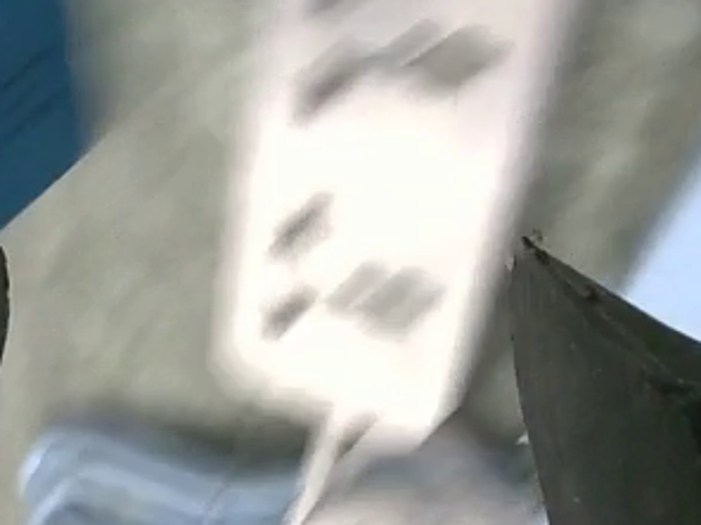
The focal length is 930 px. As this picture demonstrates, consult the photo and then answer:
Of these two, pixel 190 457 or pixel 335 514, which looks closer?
pixel 335 514

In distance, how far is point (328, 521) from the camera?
0.21m

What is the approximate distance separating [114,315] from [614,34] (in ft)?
0.56

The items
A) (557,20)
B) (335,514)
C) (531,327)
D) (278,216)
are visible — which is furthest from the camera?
(278,216)

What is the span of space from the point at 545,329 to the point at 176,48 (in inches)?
4.80

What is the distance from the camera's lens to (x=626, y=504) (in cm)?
10.3

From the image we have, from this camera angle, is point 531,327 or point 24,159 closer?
point 531,327

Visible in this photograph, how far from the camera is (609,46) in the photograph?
180mm

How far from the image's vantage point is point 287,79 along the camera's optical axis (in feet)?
0.69

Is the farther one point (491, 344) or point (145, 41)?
point (491, 344)

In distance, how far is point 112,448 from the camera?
30.6 centimetres

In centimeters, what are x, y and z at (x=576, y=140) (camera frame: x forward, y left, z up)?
(19.5, -4.7, 2.6)

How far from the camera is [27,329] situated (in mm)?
302

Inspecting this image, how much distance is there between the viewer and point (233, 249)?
0.809 ft

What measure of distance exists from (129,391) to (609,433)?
0.723ft

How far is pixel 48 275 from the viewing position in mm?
281

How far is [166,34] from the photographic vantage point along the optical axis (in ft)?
0.70

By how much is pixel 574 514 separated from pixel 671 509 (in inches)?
1.25

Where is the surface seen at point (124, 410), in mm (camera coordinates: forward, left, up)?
(309, 75, -48)

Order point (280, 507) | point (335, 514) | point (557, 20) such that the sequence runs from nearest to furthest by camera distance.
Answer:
point (557, 20) → point (335, 514) → point (280, 507)

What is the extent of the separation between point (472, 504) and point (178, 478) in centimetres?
11.4

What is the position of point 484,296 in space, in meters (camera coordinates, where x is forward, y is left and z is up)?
(0.228, -0.032, -0.008)

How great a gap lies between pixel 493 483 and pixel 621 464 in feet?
0.44
